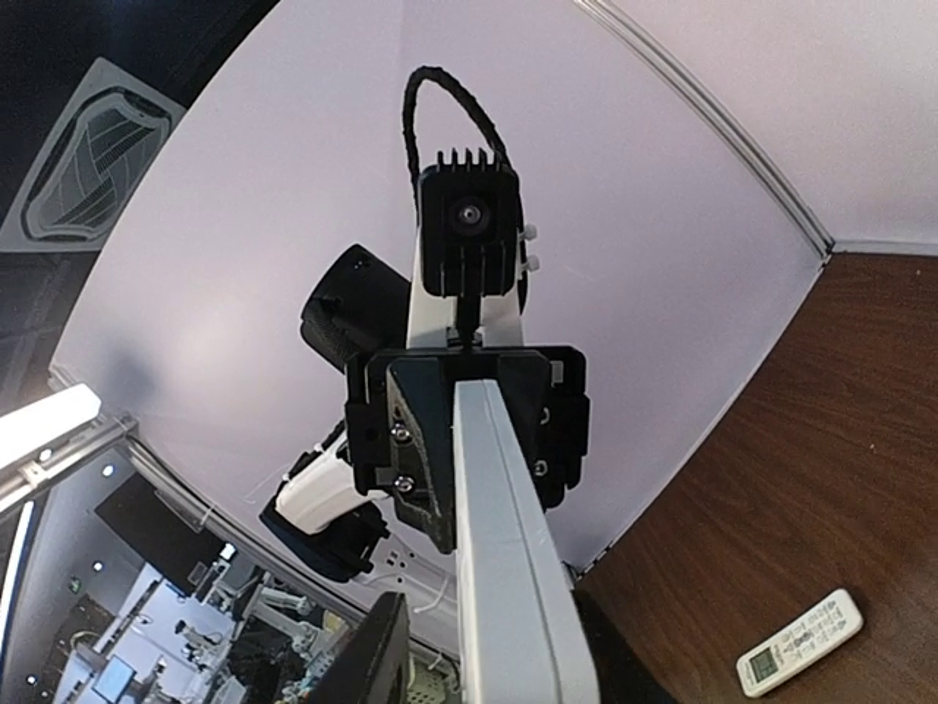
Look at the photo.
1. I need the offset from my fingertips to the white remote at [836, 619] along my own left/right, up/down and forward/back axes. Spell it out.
Right: thirteen inches / down: eleven inches / forward: five inches
